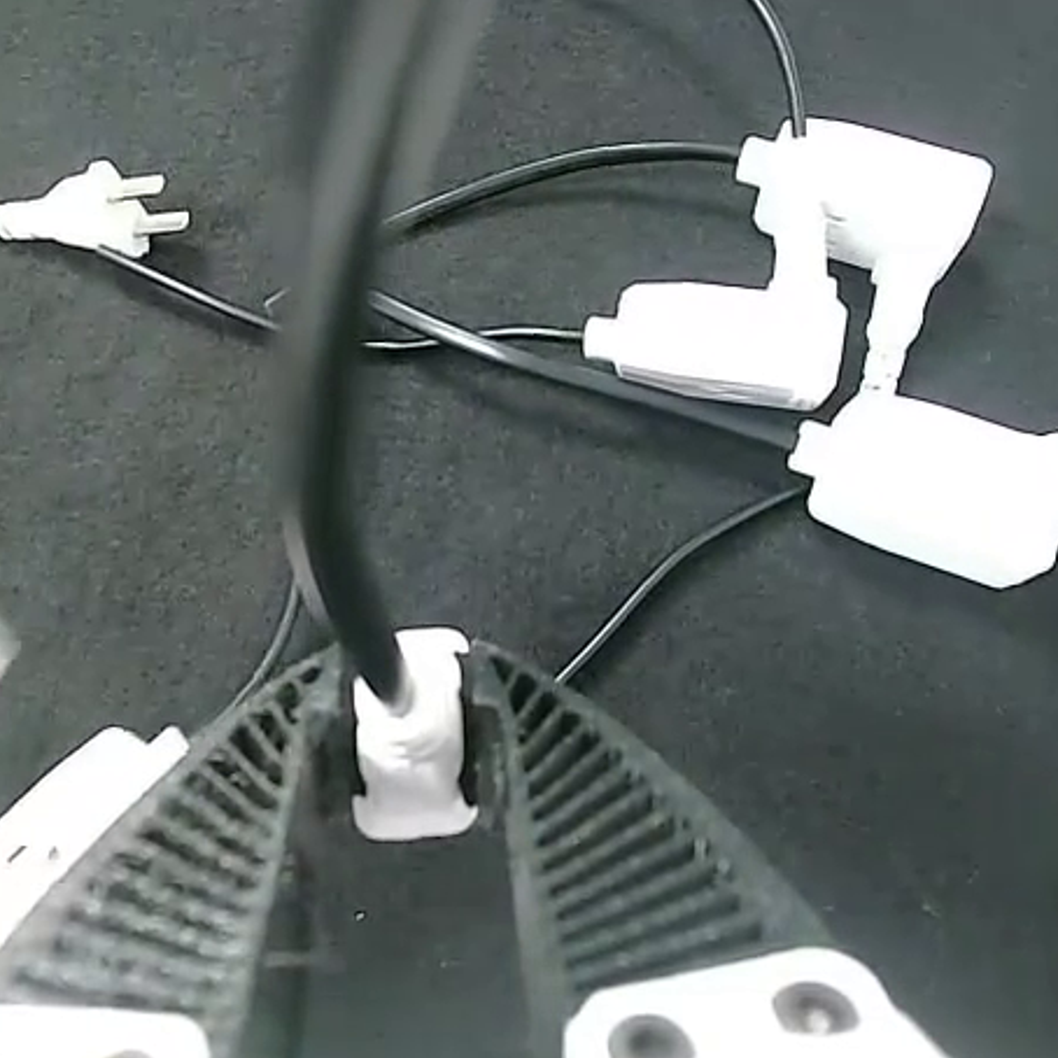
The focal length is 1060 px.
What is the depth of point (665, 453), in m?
0.248
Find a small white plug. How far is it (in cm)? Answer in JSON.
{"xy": [408, 744], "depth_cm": 12.5}
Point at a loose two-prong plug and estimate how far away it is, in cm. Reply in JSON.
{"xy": [80, 215], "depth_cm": 26.9}
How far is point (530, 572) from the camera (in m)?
0.239
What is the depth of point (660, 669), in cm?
23.0
